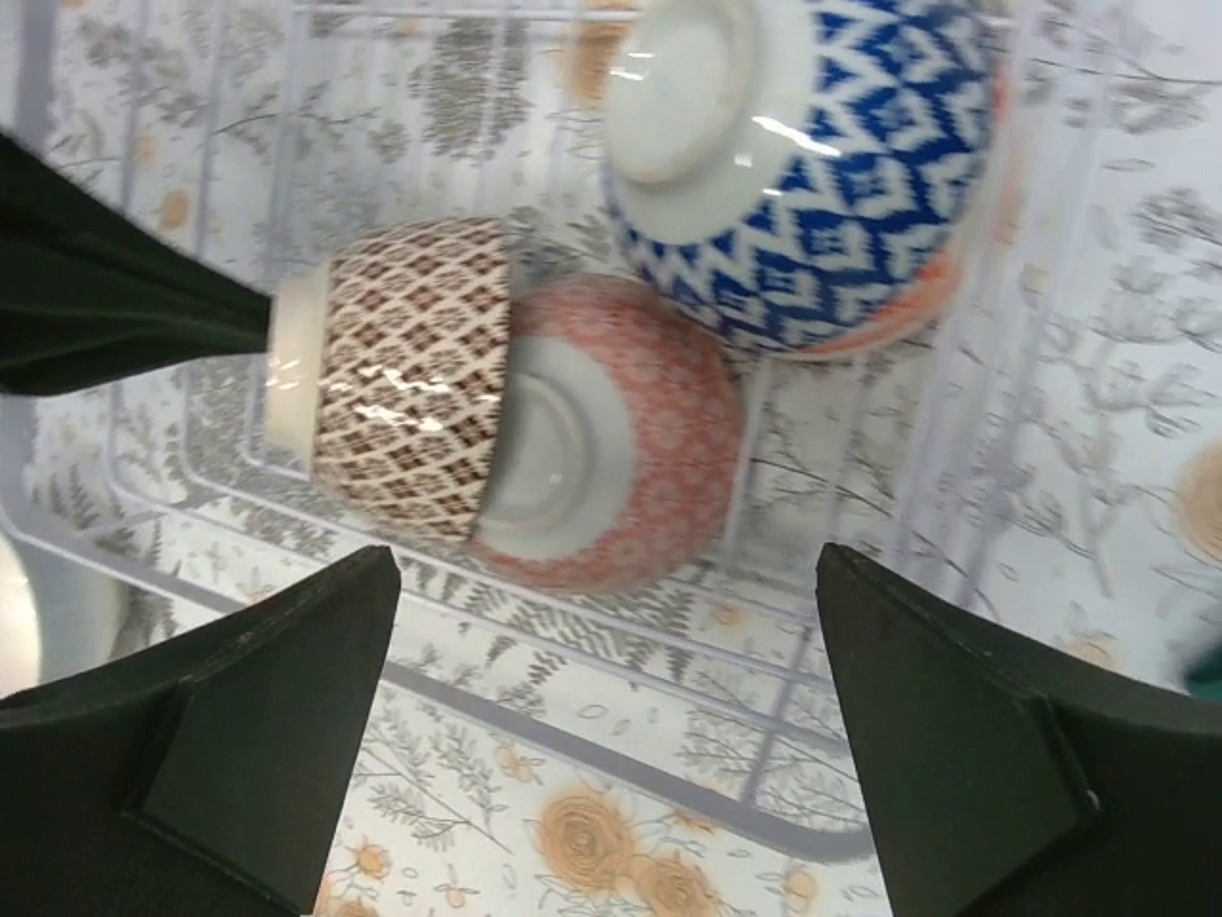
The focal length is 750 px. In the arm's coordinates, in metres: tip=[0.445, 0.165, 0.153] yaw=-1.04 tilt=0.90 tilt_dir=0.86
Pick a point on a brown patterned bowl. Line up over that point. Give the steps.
Brown patterned bowl: pixel (411, 373)
Going straight down, the gripper lands at: (734, 513)
Gap right in the picture ≈ -0.071 m
Gap up in the picture ≈ 0.043 m
Picture right, in the arm's axes = (cos(yaw), sin(yaw)) = (cos(-1.04), sin(-1.04)) = (0.506, -0.862)
Picture up, in the arm's axes = (-sin(yaw), cos(yaw)) = (0.862, 0.506)
Move = gap right × picture right + gap up × picture up = -0.071 × (0.506, -0.862) + 0.043 × (0.862, 0.506) = (0.001, 0.083) m
Goal = tip + move = (0.445, 0.165) + (0.001, 0.083) = (0.446, 0.248) m
Distance to move = √(0.001² + 0.083²) = 0.083 m
Lined up before the move (within 0.02 m)? 0.083 ≥ 0.02, so no
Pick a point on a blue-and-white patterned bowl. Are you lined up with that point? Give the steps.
Blue-and-white patterned bowl: pixel (860, 174)
Going straight down, the gripper lands at: (734, 513)
Gap right in the picture ≈ 0.044 m
Gap up in the picture ≈ 0.087 m
Picture right, in the arm's axes = (cos(yaw), sin(yaw)) = (cos(-1.04), sin(-1.04)) = (0.506, -0.862)
Picture up, in the arm's axes = (-sin(yaw), cos(yaw)) = (0.862, 0.506)
Move = gap right × picture right + gap up × picture up = 0.044 × (0.506, -0.862) + 0.087 × (0.862, 0.506) = (0.097, 0.006) m
Goal = tip + move = (0.445, 0.165) + (0.097, 0.006) = (0.542, 0.171) m
Distance to move = √(0.097² + 0.006²) = 0.097 m
Lined up (within 0.02 m)? 0.097 ≥ 0.02, so no
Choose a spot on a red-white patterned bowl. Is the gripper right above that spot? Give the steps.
Red-white patterned bowl: pixel (669, 419)
Going straight down, the gripper lands at: (734, 513)
Gap right in the picture ≈ -0.013 m
Gap up in the picture ≈ 0.031 m
Picture right, in the arm's axes = (cos(yaw), sin(yaw)) = (cos(-1.04), sin(-1.04)) = (0.506, -0.862)
Picture up, in the arm's axes = (-sin(yaw), cos(yaw)) = (0.862, 0.506)
Move = gap right × picture right + gap up × picture up = -0.013 × (0.506, -0.862) + 0.031 × (0.862, 0.506) = (0.020, 0.027) m
Goal = tip + move = (0.445, 0.165) + (0.020, 0.027) = (0.465, 0.192) m
Distance to move = √(0.020² + 0.027²) = 0.034 m
Lined up (within 0.02 m)? 0.034 ≥ 0.02, so no
